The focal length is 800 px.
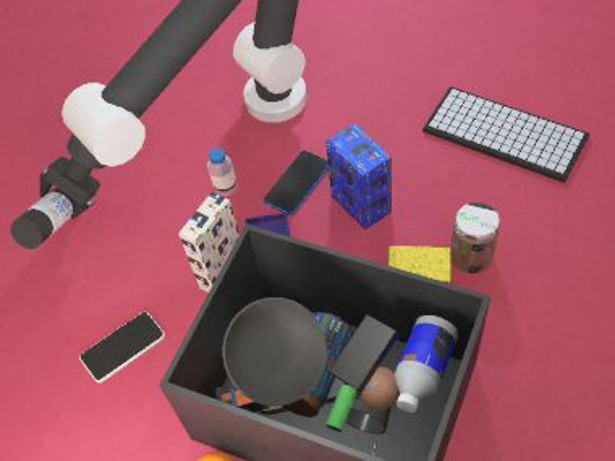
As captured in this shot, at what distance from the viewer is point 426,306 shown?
1246mm

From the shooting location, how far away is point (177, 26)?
1.388 metres

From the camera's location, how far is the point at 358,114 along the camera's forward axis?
1695mm

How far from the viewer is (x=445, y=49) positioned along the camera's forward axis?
178.3cm

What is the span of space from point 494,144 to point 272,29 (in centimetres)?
48.6

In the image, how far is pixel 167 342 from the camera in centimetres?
141.8

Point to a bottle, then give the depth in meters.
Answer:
(42, 219), 1.420 meters

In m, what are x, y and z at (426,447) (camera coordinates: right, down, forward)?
(0.192, 0.350, 1.261)

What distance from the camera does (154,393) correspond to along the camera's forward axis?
4.464 feet

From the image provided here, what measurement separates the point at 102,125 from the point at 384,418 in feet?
2.185

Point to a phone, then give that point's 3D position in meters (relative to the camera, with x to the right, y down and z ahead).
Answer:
[122,346], at (-0.330, 0.208, 1.411)

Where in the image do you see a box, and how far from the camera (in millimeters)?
(364, 353), 1180 millimeters

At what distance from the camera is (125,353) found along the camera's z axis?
1402 millimetres

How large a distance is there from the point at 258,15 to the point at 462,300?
0.712 metres

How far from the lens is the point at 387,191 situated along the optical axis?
4.851 ft

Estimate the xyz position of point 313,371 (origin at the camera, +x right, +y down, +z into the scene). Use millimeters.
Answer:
(9, 211, 1181)
